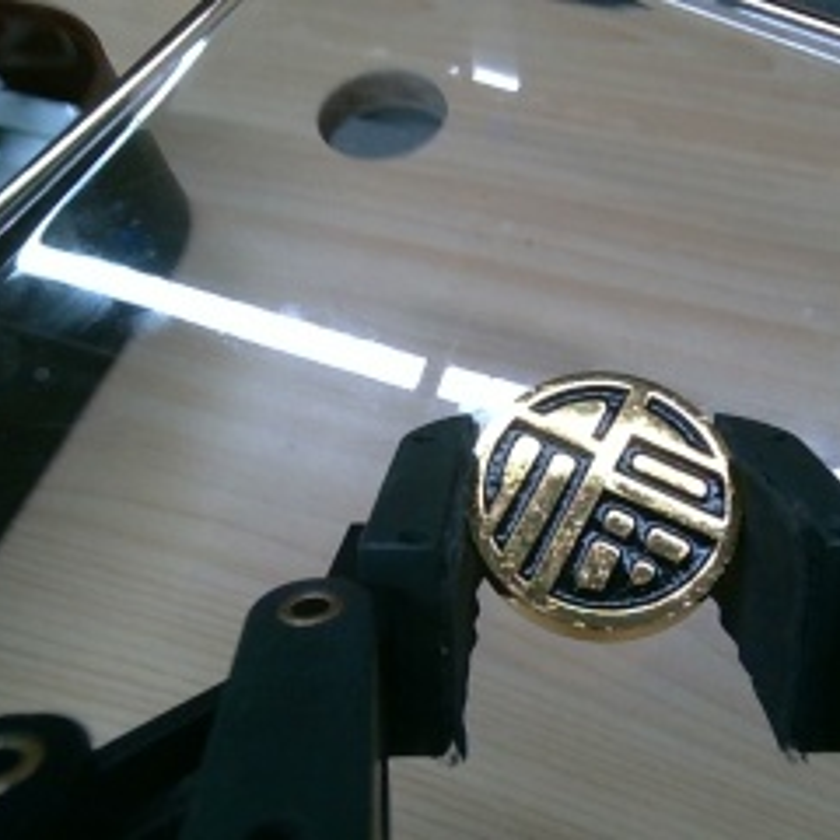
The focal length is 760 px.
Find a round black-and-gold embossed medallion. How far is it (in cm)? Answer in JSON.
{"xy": [603, 488], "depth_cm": 9.0}
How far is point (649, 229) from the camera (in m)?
0.264
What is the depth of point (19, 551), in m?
0.215
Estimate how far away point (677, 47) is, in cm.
30.9
